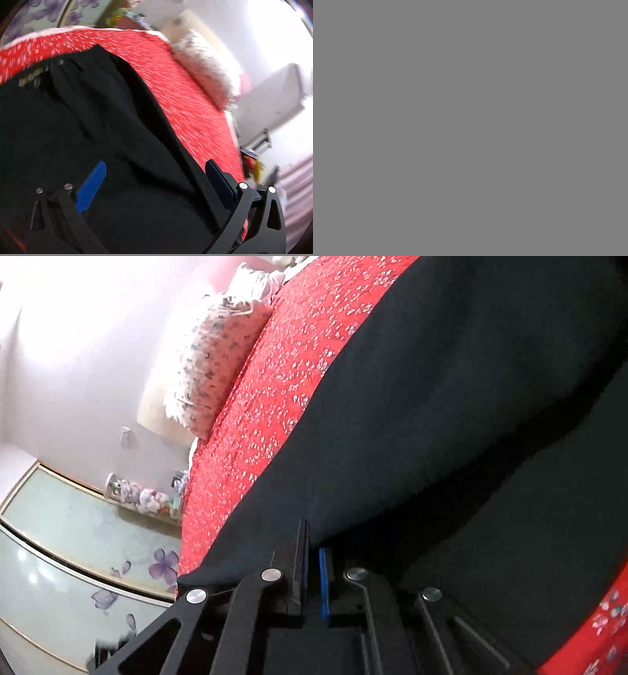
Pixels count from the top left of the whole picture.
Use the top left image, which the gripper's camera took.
the frilly flowered pillow seen at x=207, y=72 or the red flowered bedspread seen at x=185, y=94 farther away	The frilly flowered pillow.
the surface at x=75, y=208 or the surface at x=177, y=50 farther away	The surface at x=177, y=50.
the surface at x=245, y=69 or the surface at x=196, y=122 farther away	The surface at x=245, y=69.
the surface at x=245, y=195 or the surface at x=147, y=140 farther away	The surface at x=147, y=140.
dist the frilly flowered pillow seen at x=207, y=72 to the red flowered bedspread seen at x=185, y=94	17.3 in.
real distance the surface at x=245, y=69 to the surface at x=196, y=122	63.0 in.
Euclidean distance the surface at x=147, y=140 to the surface at x=159, y=96	8.6 in.
distance from camera to the surface at x=159, y=96	15.4 in.
